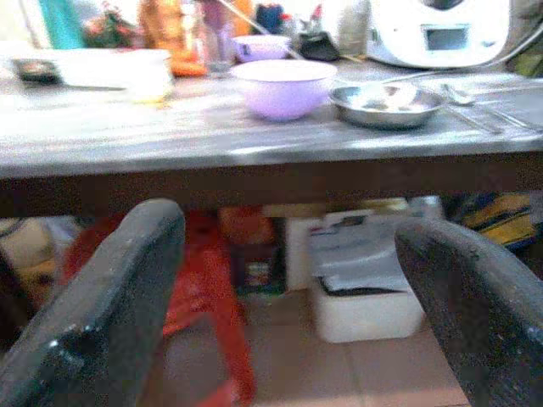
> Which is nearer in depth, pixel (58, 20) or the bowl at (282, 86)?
bowl at (282, 86)
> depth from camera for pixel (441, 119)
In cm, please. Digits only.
47.4
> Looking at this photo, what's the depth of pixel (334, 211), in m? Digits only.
1.010
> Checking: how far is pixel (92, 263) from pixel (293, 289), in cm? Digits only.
114.2
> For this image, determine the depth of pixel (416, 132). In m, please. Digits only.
0.433
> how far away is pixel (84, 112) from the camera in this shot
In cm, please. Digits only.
53.1
